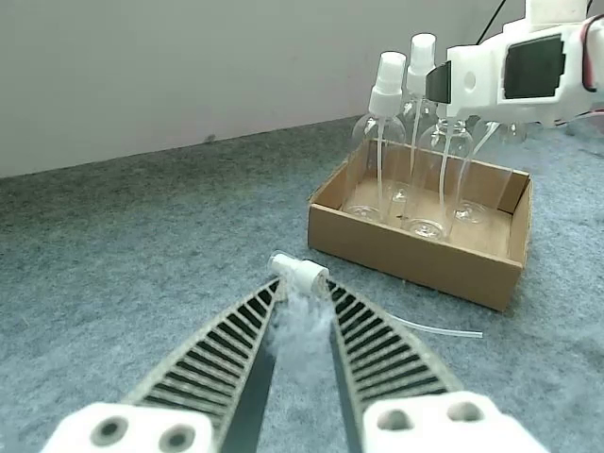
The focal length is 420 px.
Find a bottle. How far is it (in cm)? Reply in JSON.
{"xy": [378, 134], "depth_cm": 32.4}
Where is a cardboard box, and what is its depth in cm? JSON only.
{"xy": [477, 266], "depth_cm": 28.6}
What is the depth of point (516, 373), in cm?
25.7
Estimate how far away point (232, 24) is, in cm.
43.7
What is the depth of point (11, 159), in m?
0.40
